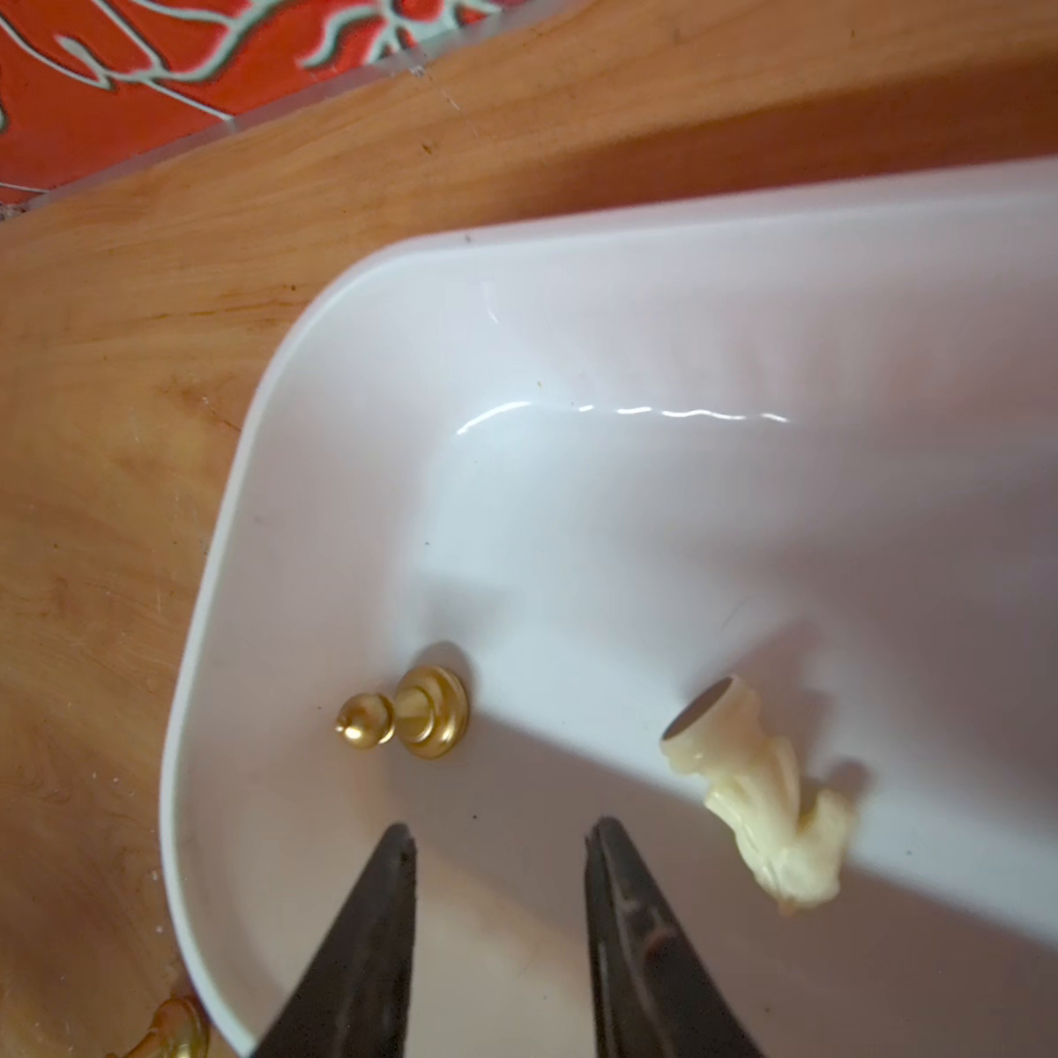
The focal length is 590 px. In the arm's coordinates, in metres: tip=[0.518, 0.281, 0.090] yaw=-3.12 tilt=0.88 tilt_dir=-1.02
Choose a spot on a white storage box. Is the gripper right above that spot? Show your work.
White storage box: pixel (227, 514)
Going straight down, the gripper lands at: (641, 795)
Error right in the image ≈ -0.084 m
Error up in the image ≈ 0.064 m
Image right, in the arm's axes = (cos(yaw), sin(yaw)) = (cos(-3.12), sin(-3.12)) = (-1.000, -0.022)
Image up, in the arm's axes = (-sin(yaw), cos(yaw)) = (0.022, -1.000)
Move = error right × image right + error up × image up = -0.084 × (-1.000, -0.022) + 0.064 × (0.022, -1.000) = (0.085, -0.062) m
Goal = tip + move = (0.518, 0.281) + (0.085, -0.062) = (0.603, 0.219) m
Distance to move = √(0.085² + (-0.062)²) = 0.105 m
Lined up (within 0.02 m)? 0.105 ≥ 0.02, so no
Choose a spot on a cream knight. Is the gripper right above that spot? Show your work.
Cream knight: pixel (763, 796)
Going straight down, the gripper lands at: (641, 795)
Error right in the image ≈ 0.031 m
Error up in the image ≈ 0.004 m
Image right, in the arm's axes = (cos(yaw), sin(yaw)) = (cos(-3.12), sin(-3.12)) = (-1.000, -0.022)
Image up, in the arm's axes = (-sin(yaw), cos(yaw)) = (0.022, -1.000)
Move = error right × image right + error up × image up = 0.031 × (-1.000, -0.022) + 0.004 × (0.022, -1.000) = (-0.031, -0.005) m
Goal = tip + move = (0.518, 0.281) + (-0.031, -0.005) = (0.487, 0.276) m
Distance to move = √((-0.031)² + (-0.005)²) = 0.031 m
Lined up (within 0.02 m)? 0.031 ≥ 0.02, so no
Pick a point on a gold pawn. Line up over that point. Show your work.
Gold pawn: pixel (404, 724)
Going straight down, the gripper lands at: (641, 795)
Error right in the image ≈ -0.063 m
Error up in the image ≈ 0.014 m
Image right, in the arm's axes = (cos(yaw), sin(yaw)) = (cos(-3.12), sin(-3.12)) = (-1.000, -0.022)
Image up, in the arm's axes = (-sin(yaw), cos(yaw)) = (0.022, -1.000)
Move = error right × image right + error up × image up = -0.063 × (-1.000, -0.022) + 0.014 × (0.022, -1.000) = (0.063, -0.013) m
Goal = tip + move = (0.518, 0.281) + (0.063, -0.013) = (0.581, 0.268) m
Distance to move = √(0.063² + (-0.013)²) = 0.064 m
Lined up already (within 0.02 m)? 0.064 ≥ 0.02, so no
